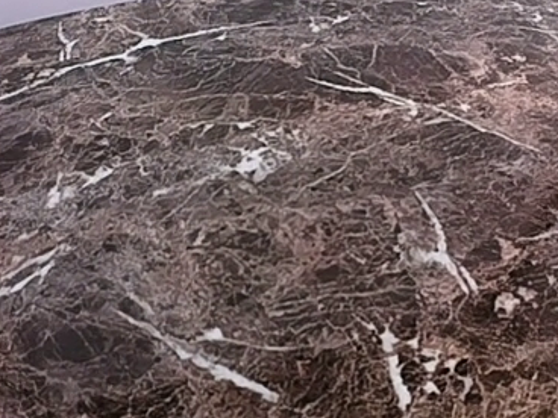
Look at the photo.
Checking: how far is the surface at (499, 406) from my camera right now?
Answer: 206 millimetres
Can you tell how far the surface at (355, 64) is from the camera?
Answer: 377 millimetres
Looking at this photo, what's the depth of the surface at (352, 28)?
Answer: 417 millimetres
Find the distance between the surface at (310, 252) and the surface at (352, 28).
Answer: 237 millimetres
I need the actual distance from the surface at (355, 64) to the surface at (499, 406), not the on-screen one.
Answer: 263 millimetres
